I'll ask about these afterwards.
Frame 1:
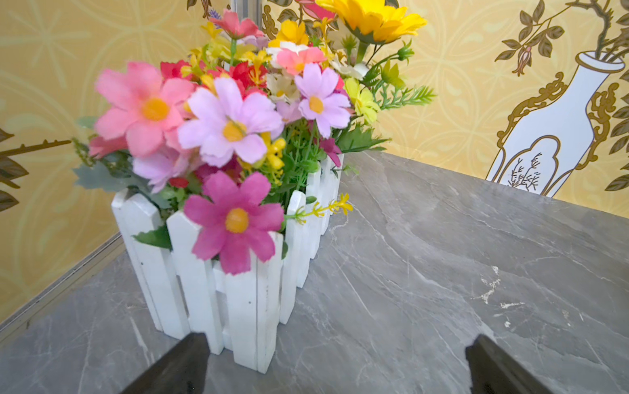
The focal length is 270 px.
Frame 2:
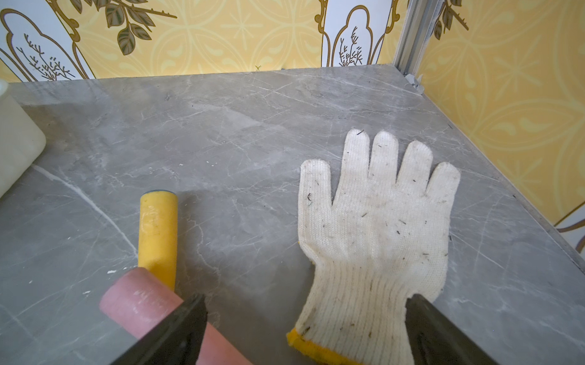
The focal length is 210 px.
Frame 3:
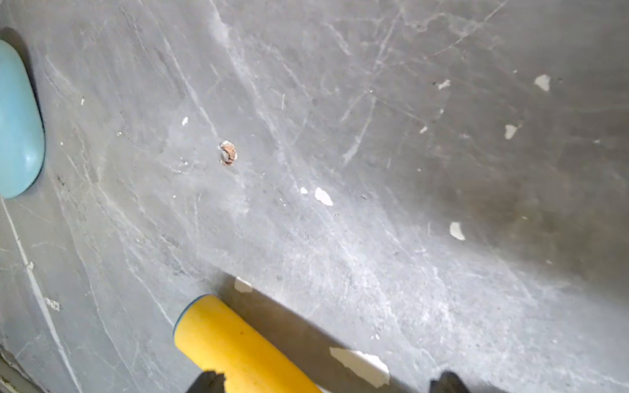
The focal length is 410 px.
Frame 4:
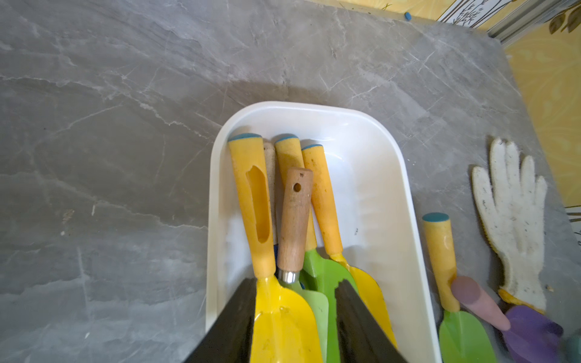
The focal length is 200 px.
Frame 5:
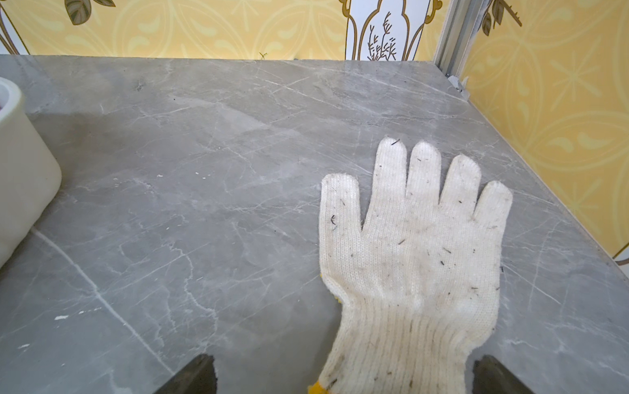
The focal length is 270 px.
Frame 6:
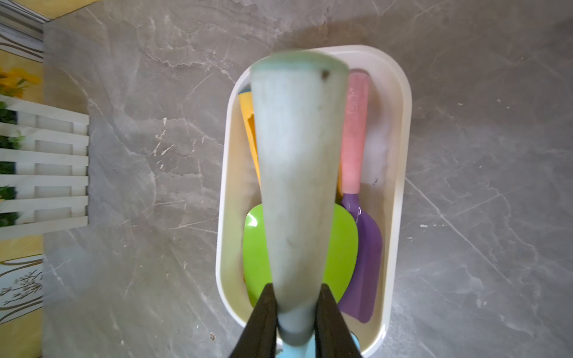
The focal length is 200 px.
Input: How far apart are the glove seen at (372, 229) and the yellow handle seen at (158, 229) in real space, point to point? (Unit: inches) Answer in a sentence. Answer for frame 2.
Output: Measured in 3D, the distance from the glove seen at (372, 229) to the yellow handle seen at (158, 229) is 7 inches.
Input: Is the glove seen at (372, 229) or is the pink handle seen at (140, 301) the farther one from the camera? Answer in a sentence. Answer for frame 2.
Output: Comparing how far the glove seen at (372, 229) and the pink handle seen at (140, 301) are from the camera, the farther is the glove.
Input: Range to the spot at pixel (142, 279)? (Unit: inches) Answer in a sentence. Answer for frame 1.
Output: The range from the camera to the spot at pixel (142, 279) is 7 inches.
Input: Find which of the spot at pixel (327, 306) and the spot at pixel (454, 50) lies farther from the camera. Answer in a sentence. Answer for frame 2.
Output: Of the spot at pixel (327, 306) and the spot at pixel (454, 50), the more remote from the camera is the spot at pixel (454, 50).
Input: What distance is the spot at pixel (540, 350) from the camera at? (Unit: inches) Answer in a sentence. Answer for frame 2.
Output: Along the camera's viewing axis, the spot at pixel (540, 350) is 5 inches out.
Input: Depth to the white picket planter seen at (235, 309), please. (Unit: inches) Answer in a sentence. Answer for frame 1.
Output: By my estimate, the white picket planter seen at (235, 309) is 6 inches from the camera.
